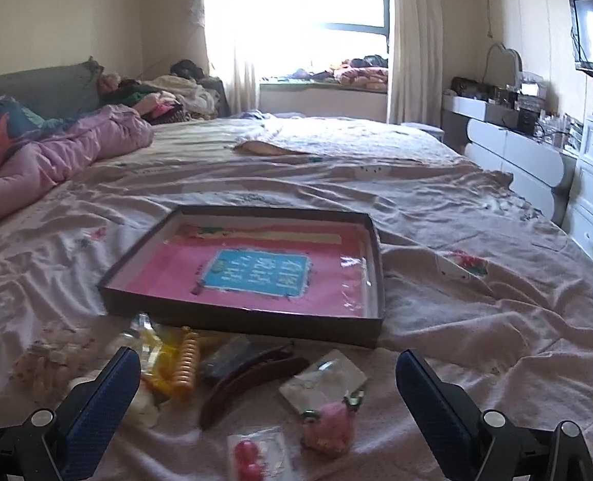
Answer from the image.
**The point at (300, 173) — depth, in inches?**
28.6 inches

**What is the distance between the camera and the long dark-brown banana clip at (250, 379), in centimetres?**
22.6 centimetres

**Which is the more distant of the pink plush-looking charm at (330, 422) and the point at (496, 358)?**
the point at (496, 358)

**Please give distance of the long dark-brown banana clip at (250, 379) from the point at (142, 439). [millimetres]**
97 millimetres

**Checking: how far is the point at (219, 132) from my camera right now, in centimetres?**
139.4 centimetres

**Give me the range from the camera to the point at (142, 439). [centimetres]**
17.2 centimetres

